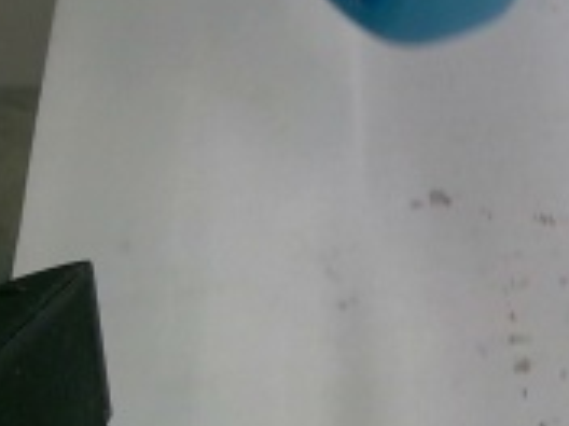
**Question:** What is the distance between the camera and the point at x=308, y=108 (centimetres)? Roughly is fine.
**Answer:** Approximately 30cm.

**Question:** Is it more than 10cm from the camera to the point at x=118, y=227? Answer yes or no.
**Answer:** Yes.

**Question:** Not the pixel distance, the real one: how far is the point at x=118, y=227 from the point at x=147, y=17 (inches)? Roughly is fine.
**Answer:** Approximately 4in.

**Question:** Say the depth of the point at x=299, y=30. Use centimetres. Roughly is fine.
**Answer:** Approximately 33cm.

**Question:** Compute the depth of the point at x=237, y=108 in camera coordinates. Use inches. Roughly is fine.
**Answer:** Approximately 12in.

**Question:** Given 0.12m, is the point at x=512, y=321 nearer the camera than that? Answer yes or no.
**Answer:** No.

